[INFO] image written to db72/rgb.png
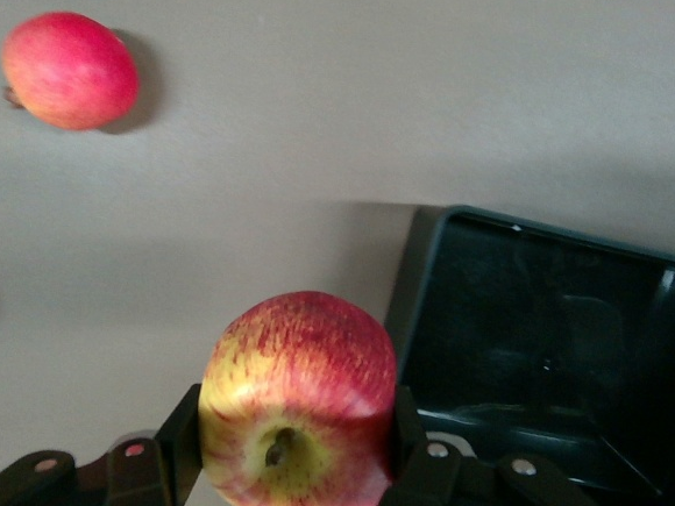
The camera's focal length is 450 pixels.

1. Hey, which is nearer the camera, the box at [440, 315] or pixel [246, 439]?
Pixel [246, 439].
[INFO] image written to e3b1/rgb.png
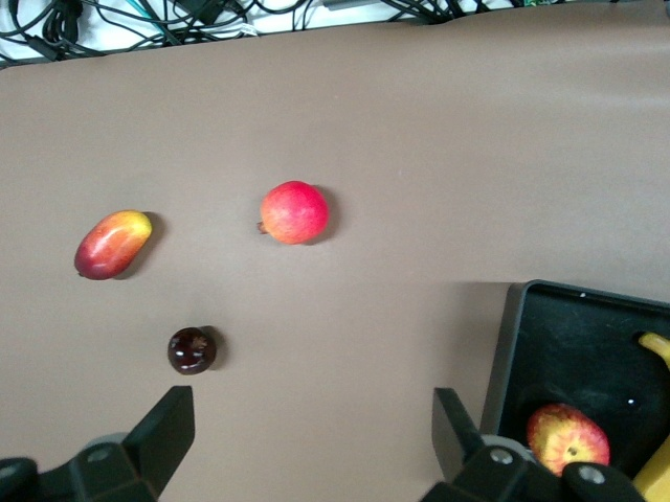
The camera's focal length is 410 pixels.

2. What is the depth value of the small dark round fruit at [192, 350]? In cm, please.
Around 50.8 centimetres.
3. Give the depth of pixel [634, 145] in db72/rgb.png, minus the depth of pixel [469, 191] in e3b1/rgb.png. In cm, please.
-11.9 centimetres.
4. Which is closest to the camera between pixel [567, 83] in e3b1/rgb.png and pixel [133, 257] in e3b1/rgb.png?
Pixel [567, 83] in e3b1/rgb.png.
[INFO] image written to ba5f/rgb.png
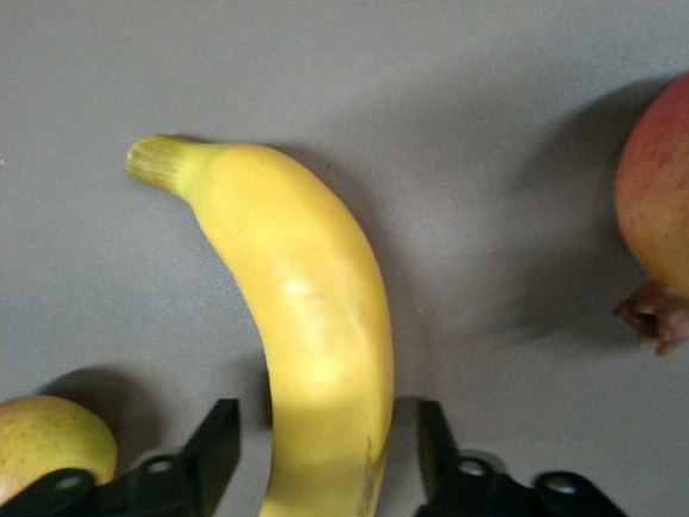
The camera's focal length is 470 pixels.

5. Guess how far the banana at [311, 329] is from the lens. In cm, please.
Around 12.2 centimetres.
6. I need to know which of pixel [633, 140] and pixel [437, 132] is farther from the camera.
Pixel [437, 132].
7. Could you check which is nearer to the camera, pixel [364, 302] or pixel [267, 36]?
Pixel [364, 302].
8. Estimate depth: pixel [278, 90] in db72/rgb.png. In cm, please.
Around 34.6 centimetres.
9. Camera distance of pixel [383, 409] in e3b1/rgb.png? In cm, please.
Around 50.8 centimetres.
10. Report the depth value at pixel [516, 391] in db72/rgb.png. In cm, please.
Around 40.4 centimetres.
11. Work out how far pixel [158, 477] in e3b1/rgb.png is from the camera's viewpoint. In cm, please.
Around 12.3 centimetres.
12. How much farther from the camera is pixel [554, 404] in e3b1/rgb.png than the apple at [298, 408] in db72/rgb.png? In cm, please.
32.4 centimetres.
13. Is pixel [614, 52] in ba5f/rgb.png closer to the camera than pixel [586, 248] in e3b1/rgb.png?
Yes.
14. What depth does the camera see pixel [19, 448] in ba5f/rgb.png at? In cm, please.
Around 14.1 centimetres.
